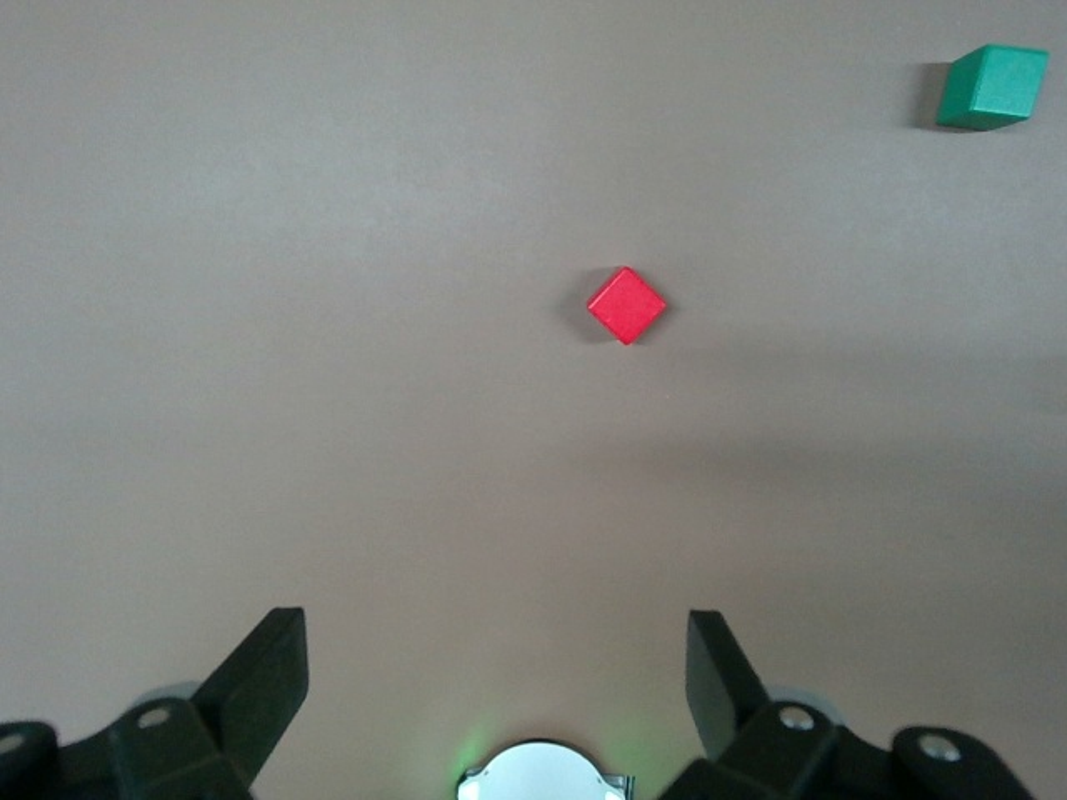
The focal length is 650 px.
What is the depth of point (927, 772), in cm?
9.2
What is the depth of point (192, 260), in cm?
61.4
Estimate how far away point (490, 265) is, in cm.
60.2
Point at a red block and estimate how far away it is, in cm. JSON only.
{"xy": [626, 305], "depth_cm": 55.3}
